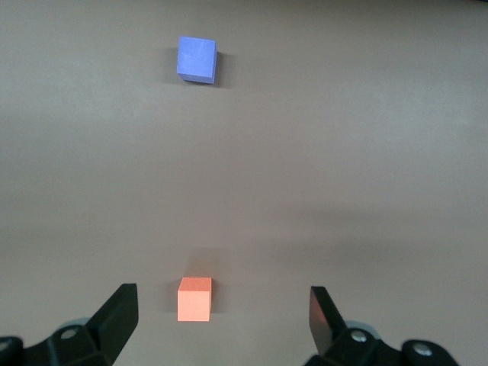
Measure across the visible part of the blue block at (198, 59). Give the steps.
True span ≈ 6.4 cm
Opposite edges: (177, 58), (216, 61)
Span in pixels = √((216 − 177)² + (61 − 58)²) = 39 px
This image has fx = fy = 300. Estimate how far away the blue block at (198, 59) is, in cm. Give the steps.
Distance = focal length × true span / span in pixels = 300 × 6.4 / 39 = 49.2 cm
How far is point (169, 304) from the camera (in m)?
0.62
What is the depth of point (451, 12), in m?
0.56
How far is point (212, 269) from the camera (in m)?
0.61
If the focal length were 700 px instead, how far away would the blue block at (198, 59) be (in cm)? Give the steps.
Distance = focal length × true span / span in pixels = 700 × 6.4 / 39 = 114.9 cm
